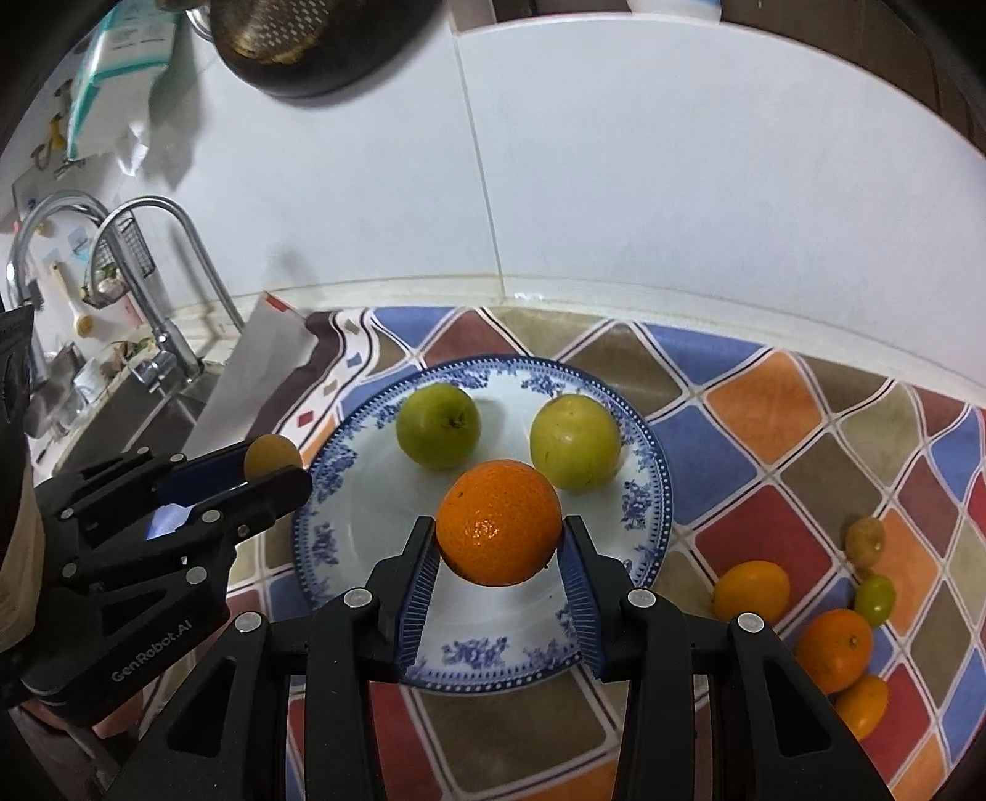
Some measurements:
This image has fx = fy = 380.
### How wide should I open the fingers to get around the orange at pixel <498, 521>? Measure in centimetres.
Close to 3.6 cm.

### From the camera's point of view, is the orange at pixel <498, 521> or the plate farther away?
It would be the plate.

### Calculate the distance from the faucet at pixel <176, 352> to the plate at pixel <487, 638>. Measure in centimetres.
That's roughly 56.7 cm.

